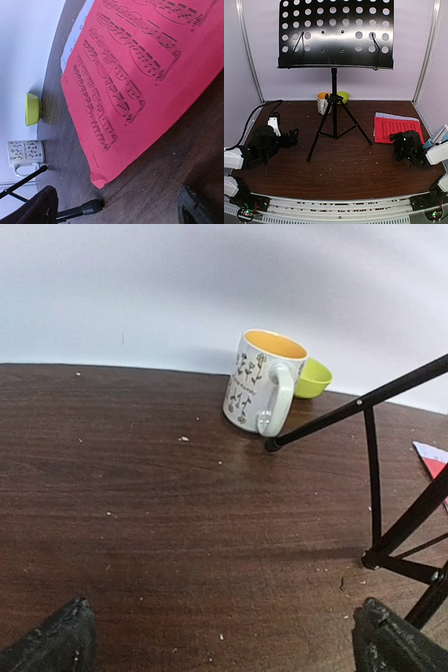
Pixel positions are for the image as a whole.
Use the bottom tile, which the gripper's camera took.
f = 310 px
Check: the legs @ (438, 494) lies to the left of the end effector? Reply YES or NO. NO.
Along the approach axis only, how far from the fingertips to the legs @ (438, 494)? 4.7 in.
